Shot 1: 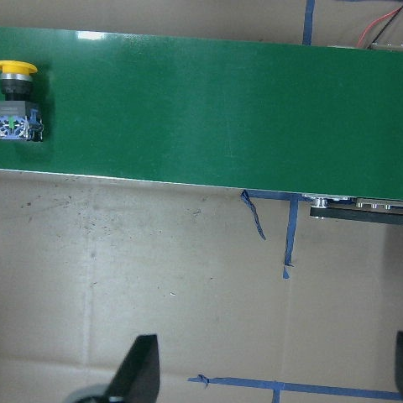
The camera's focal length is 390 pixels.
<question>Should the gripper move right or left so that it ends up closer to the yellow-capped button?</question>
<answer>left</answer>
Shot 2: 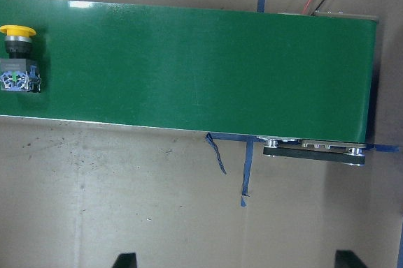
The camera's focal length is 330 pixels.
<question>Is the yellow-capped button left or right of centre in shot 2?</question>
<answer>left</answer>
